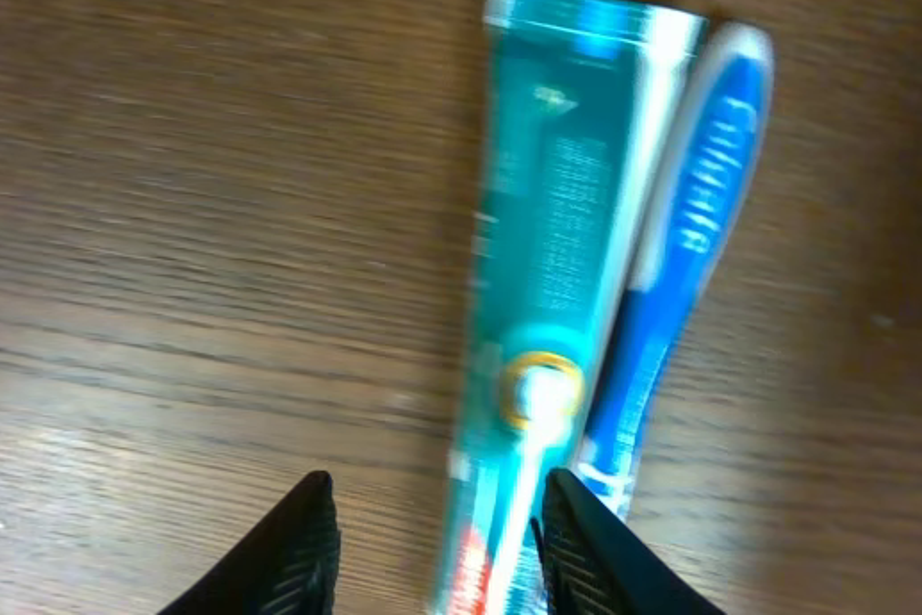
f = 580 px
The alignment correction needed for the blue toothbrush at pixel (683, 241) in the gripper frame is 4.5 centimetres right and 3.5 centimetres up.
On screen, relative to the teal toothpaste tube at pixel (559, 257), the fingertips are lower.
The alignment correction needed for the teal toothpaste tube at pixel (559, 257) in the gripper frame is 2.2 centimetres right and 3.2 centimetres up.
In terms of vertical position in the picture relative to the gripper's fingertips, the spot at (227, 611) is further down.
